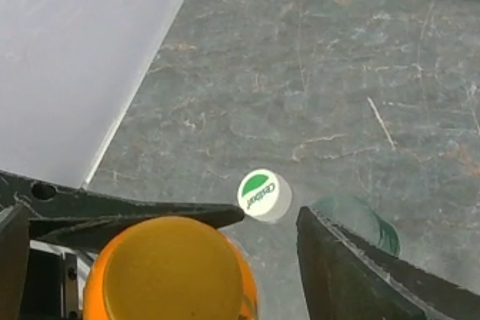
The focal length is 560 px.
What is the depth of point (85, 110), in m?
0.872
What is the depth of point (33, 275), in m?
0.227
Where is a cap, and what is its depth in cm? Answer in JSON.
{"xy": [263, 196], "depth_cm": 35.6}
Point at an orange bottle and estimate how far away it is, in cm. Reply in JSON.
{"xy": [170, 296], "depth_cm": 16.3}
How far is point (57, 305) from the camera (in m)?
0.233
